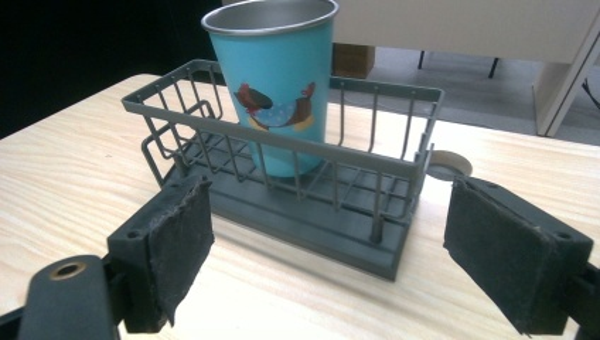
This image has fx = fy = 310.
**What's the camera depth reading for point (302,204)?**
25.0 centimetres

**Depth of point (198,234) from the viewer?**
8.7 centimetres

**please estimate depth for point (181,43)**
116.4 centimetres

